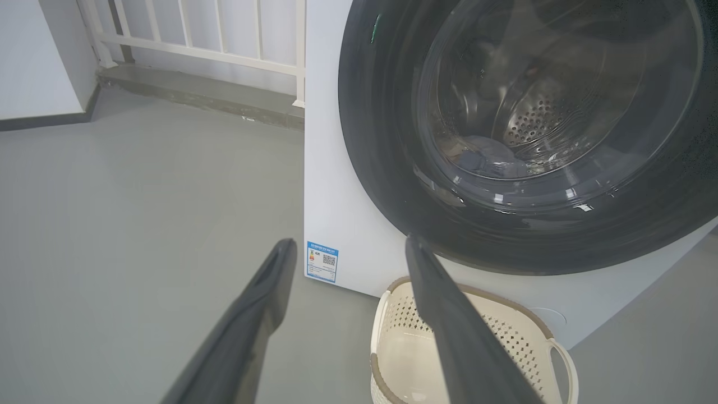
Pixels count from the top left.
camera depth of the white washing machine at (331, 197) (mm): 446
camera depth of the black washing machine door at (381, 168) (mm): 358
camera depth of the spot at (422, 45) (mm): 296
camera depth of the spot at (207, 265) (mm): 599
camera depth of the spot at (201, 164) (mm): 909
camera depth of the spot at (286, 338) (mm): 494
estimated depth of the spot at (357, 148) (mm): 348
